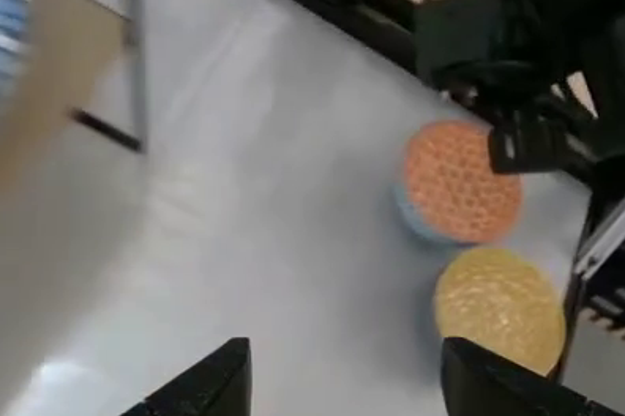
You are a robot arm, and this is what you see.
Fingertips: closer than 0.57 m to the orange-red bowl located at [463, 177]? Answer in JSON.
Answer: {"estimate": true}
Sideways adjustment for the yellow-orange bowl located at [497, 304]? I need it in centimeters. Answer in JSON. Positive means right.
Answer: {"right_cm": 15.8}
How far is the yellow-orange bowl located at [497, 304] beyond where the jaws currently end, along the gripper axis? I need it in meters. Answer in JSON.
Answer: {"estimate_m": 0.307}
